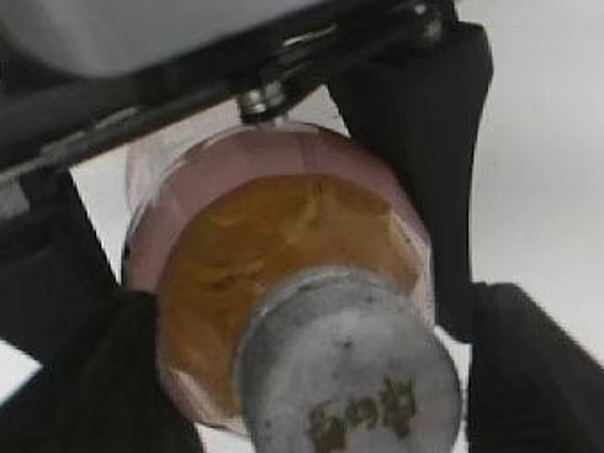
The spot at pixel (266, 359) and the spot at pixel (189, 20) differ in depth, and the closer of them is the spot at pixel (189, 20).
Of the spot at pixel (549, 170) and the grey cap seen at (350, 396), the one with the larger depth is the spot at pixel (549, 170).
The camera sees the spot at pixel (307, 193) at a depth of 15.2 centimetres.
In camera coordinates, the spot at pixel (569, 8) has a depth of 33.4 centimetres.
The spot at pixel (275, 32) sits 13.5 centimetres from the camera.
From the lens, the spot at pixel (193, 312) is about 15.0 centimetres away.
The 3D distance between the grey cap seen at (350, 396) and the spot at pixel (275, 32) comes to 5.7 centimetres.
